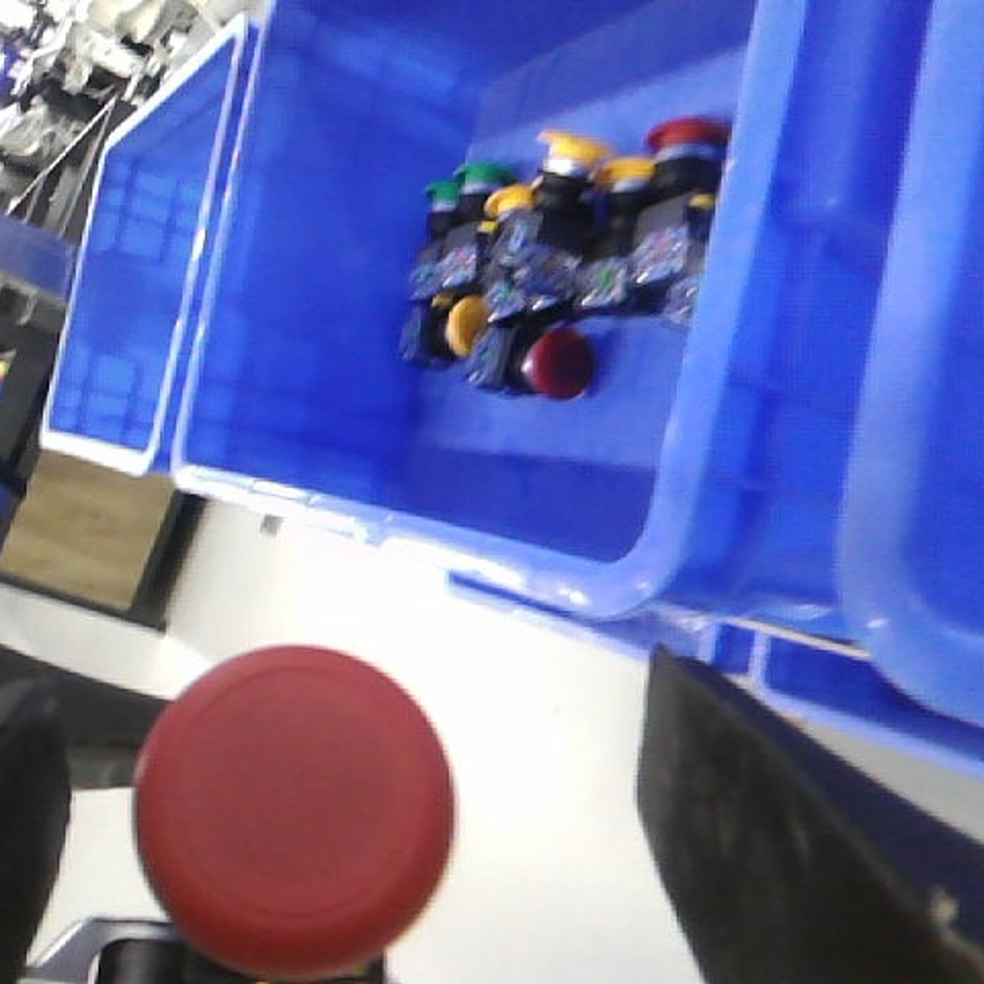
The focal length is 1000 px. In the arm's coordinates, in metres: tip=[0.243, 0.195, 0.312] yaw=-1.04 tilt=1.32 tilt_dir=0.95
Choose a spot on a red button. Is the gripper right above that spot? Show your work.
Red button: pixel (294, 784)
Where the gripper would land: (383, 751)
Error right in the image ~ -0.007 m
Error up in the image ~ -0.003 m
Image right, in the arm's axes = (cos(yaw), sin(yaw)) = (cos(-1.04), sin(-1.04)) = (0.506, -0.862)
Image up, in the arm's axes = (-sin(yaw), cos(yaw)) = (0.862, 0.506)
Move = error right * image right + error up * image up = -0.007 * (0.506, -0.862) + (-0.003) * (0.862, 0.506) = (-0.006, 0.005) m
New position = tip + move = (0.243, 0.195) + (-0.006, 0.005) = (0.237, 0.200) m
Distance to move = sqrt((-0.006)**2 + 0.005**2) = 0.008 m
Lined up (within 0.02 m)? 0.008 < 0.02, so yes
